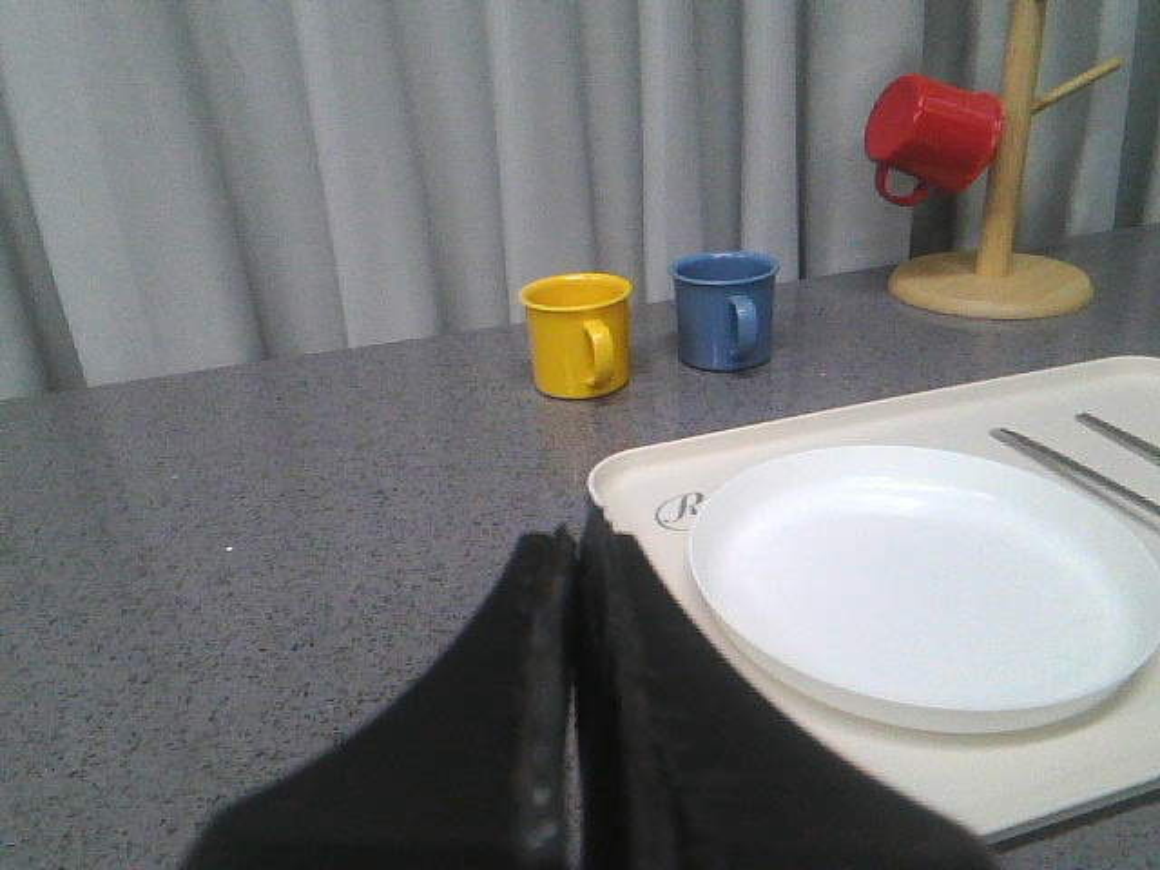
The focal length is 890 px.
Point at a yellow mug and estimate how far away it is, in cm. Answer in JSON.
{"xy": [577, 312], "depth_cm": 57.6}
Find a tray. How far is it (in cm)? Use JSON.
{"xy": [1012, 783], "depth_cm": 29.3}
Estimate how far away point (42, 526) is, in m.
0.503
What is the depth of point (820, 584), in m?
0.396
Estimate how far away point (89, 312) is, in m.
0.681
